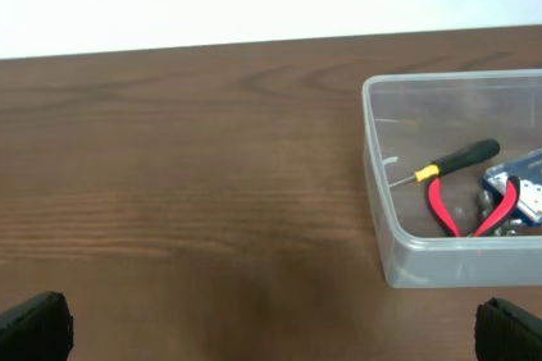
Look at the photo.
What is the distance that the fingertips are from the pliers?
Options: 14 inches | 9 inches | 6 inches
14 inches

